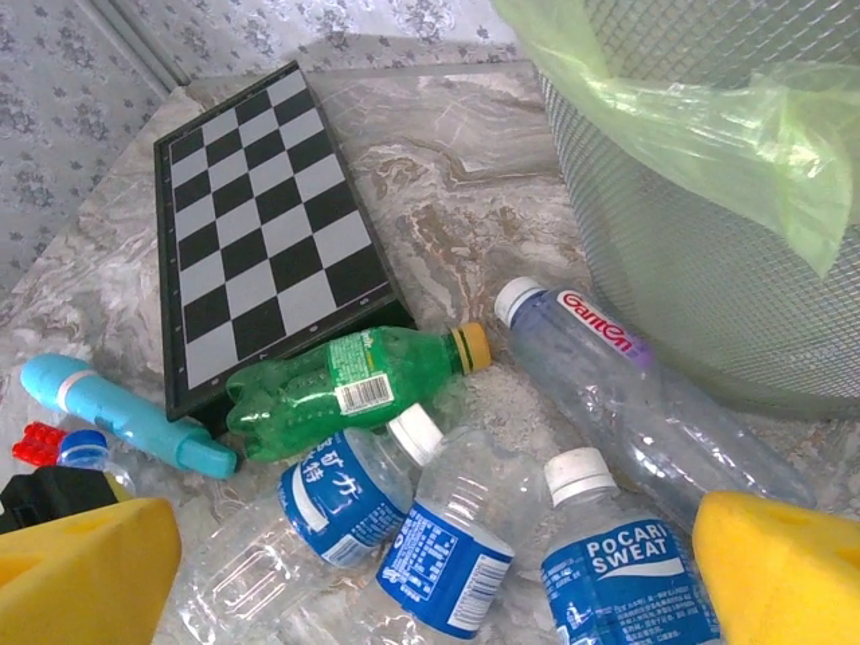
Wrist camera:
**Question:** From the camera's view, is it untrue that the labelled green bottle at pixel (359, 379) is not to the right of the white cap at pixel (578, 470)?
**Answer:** No

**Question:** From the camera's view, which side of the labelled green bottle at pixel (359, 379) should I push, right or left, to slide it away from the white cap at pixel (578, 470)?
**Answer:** Right

